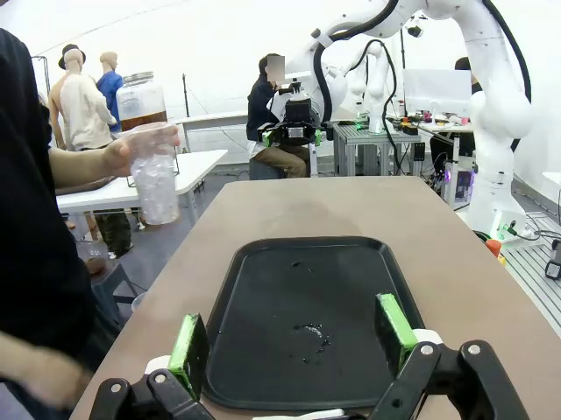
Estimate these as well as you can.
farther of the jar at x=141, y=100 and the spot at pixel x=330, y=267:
jar at x=141, y=100
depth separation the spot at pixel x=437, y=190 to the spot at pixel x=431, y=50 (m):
0.6
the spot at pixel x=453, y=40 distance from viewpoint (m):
3.2
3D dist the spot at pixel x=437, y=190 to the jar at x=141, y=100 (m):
2.6
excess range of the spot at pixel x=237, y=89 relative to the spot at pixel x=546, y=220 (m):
3.0
